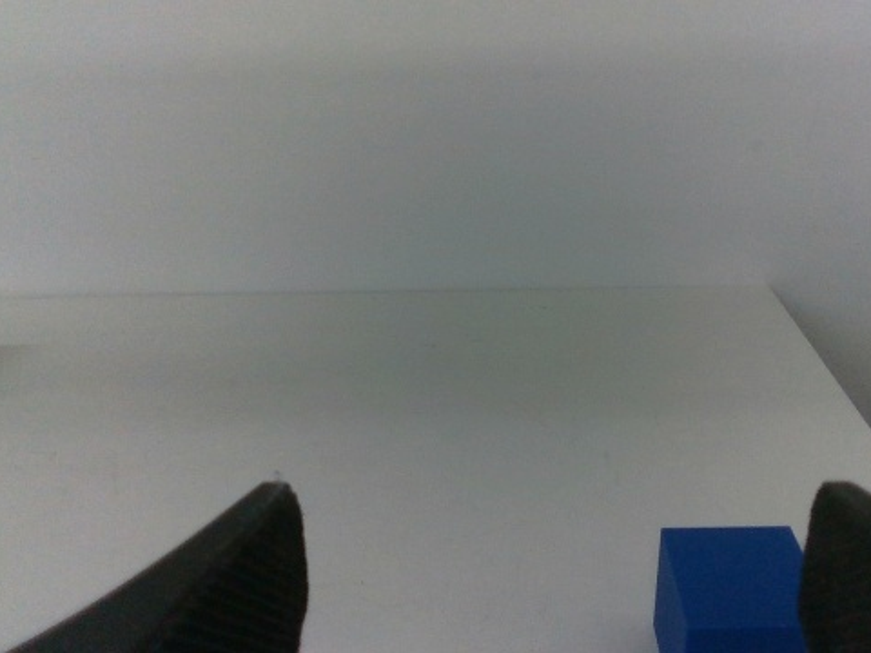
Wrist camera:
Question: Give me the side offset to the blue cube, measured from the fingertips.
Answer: 6.8 centimeters right

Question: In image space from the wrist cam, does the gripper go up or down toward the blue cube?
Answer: down

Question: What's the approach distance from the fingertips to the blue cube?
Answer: 13.4 centimeters

